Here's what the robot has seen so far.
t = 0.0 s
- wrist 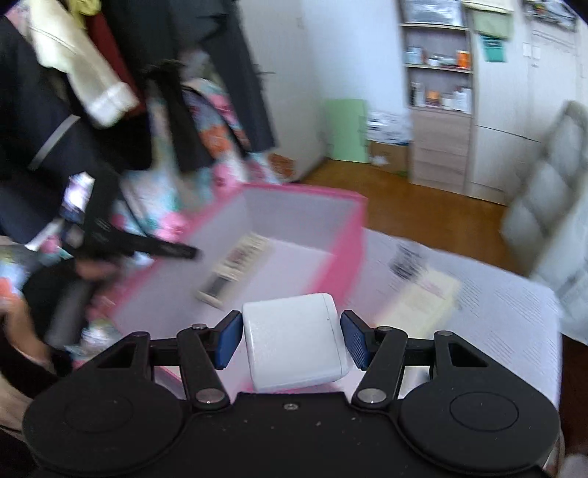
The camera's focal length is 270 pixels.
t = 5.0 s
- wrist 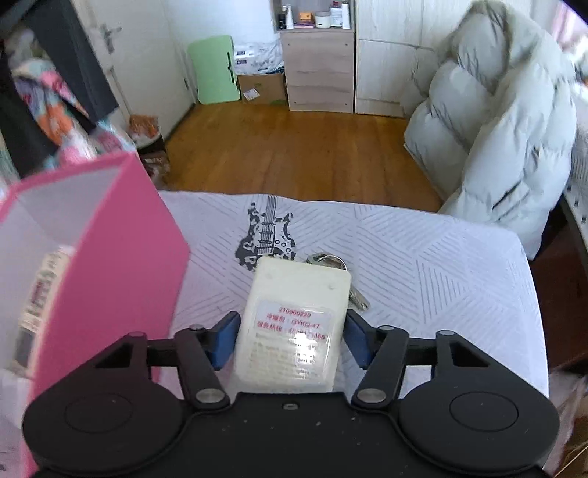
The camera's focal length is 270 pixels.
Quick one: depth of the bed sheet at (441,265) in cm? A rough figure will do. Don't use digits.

Twenty centimetres.

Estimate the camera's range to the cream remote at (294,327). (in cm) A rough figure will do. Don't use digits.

Twelve centimetres.

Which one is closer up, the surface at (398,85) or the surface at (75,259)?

The surface at (75,259).

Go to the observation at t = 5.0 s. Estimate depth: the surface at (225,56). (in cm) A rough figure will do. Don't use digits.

One hundred seventy centimetres.

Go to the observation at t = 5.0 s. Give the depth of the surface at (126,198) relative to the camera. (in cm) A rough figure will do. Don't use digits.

Fourteen centimetres.

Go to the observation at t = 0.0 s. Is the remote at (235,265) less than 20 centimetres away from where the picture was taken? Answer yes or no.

No.

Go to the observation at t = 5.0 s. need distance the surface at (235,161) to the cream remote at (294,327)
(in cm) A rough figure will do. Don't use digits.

One hundred fifty-five centimetres.

